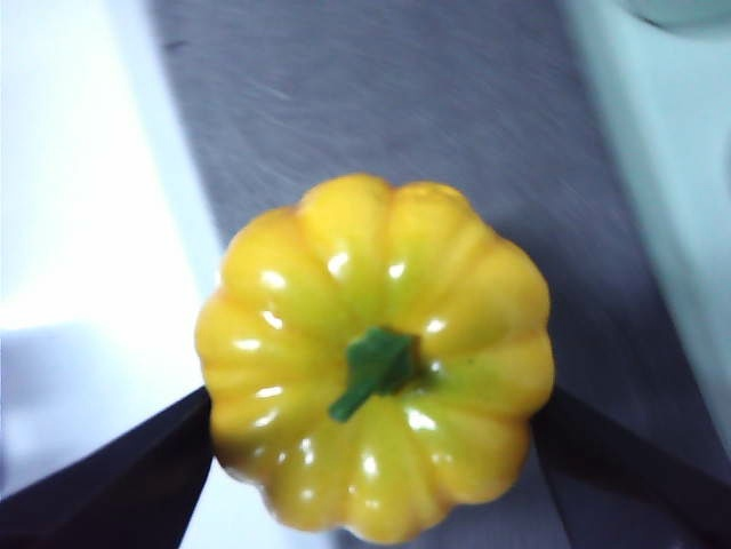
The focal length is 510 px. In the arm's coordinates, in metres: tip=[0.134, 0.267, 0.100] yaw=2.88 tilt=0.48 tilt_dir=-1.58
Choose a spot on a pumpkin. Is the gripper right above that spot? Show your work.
Pumpkin: at (378, 355)
Spot straight below the gripper: (378, 396)
Offset right in the image: about 0.003 m
Offset up in the image: about 0.011 m
Image right, in the arm's axes = (cos(yaw), sin(yaw)) = (cos(2.88), sin(2.88)) = (-0.966, 0.259)
Image up, in the arm's axes = (-sin(yaw), cos(yaw)) = (-0.259, -0.966)
Move = offset right * image right + offset up * image up = 0.003 * (-0.966, 0.259) + 0.011 * (-0.259, -0.966) = (-0.006, -0.010) m
New position = tip + move = (0.134, 0.267) + (-0.006, -0.010) = (0.128, 0.257) m
Length of the move = sqrt((-0.006)^2 + (-0.010)^2) = 0.012 m
Lined up (within 0.02 m)? 0.012 < 0.02, so yes
